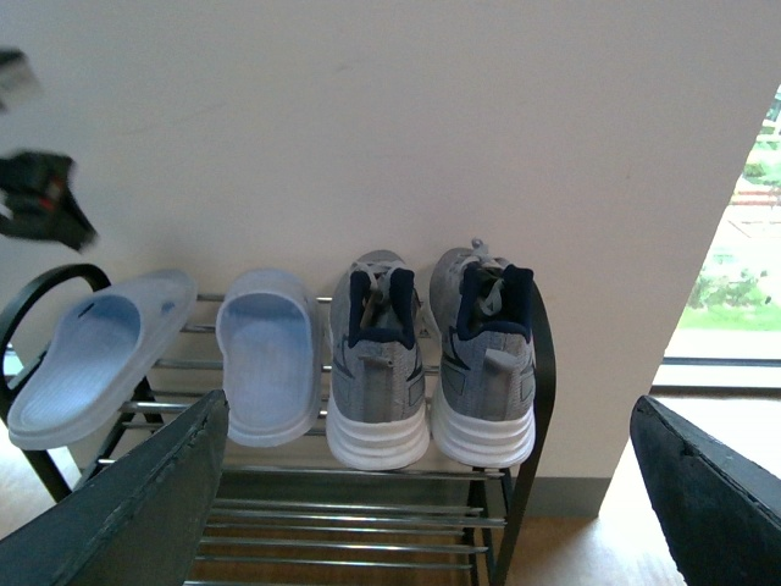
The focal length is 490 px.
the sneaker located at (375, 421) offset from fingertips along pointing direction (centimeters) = 20
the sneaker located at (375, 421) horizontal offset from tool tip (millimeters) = left by 21
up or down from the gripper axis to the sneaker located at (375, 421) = down
